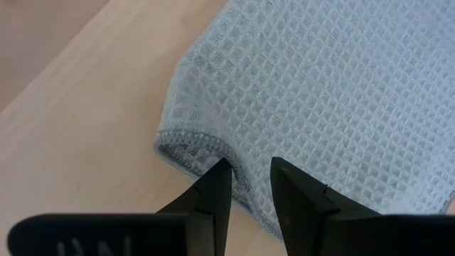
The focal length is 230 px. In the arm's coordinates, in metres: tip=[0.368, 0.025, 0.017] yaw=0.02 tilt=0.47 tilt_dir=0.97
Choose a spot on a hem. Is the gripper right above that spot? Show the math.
Hem: pixel (246, 186)
Going straight down, the gripper lands at: (242, 167)
Offset right in the picture ≈ 0.003 m
Offset up in the picture ≈ -0.011 m
Picture right, in the arm's axes = (cos(yaw), sin(yaw)) = (cos(0.02), sin(0.02)) = (1.000, 0.020)
Picture up, in the arm's axes = (-sin(yaw), cos(yaw)) = (-0.020, 1.000)
Move = offset right · picture right + offset up · picture up = 0.003 · (1.000, 0.020) + (-0.011) · (-0.020, 1.000) = (0.003, -0.011) m
Target = tip + move = (0.368, 0.025) + (0.003, -0.011) = (0.371, 0.014) m
Distance to move = √(0.003² + (-0.011)²) = 0.011 m
Lined up (within 0.02 m)? 0.011 < 0.02, so yes
